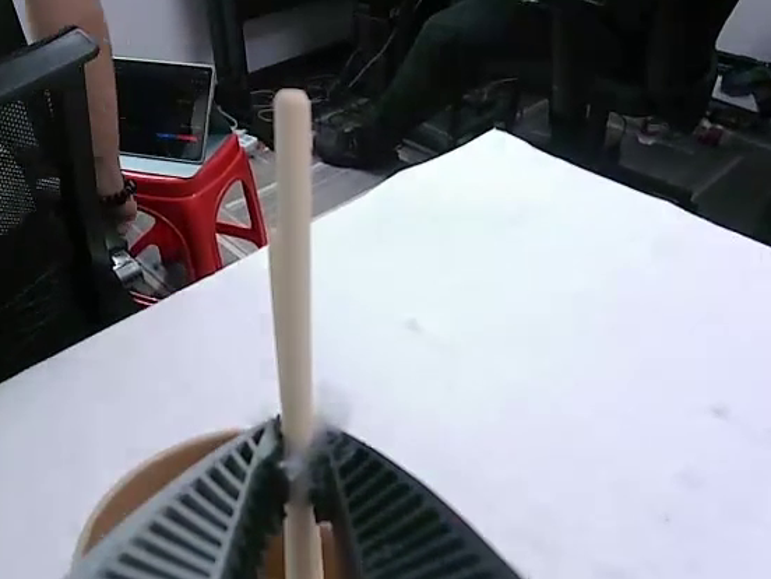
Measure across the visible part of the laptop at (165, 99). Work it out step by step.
Physical span: about 19.3 cm
Endpoints: (165, 62), (165, 161)
Span in pixels = 161 - 62 = 99 px
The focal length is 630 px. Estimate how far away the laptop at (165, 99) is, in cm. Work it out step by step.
Distance from the camera = focal length * physical span / span in pixels = 630 * 19.3 / 99 = 122.8 cm
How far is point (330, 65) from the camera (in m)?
2.538
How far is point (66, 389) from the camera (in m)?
0.449
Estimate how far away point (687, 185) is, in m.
1.983
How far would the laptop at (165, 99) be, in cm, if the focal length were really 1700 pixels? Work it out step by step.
Distance from the camera = focal length * physical span / span in pixels = 1700 * 19.3 / 99 = 331.4 cm
